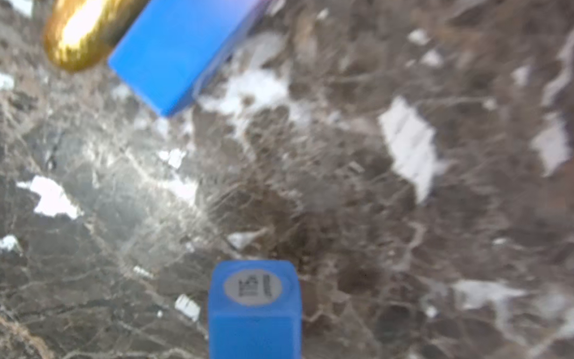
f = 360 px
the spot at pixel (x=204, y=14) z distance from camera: 8cm
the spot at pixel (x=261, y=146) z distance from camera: 11cm
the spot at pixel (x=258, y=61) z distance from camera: 10cm
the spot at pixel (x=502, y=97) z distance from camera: 10cm
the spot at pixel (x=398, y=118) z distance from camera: 11cm
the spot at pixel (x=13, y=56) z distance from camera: 10cm
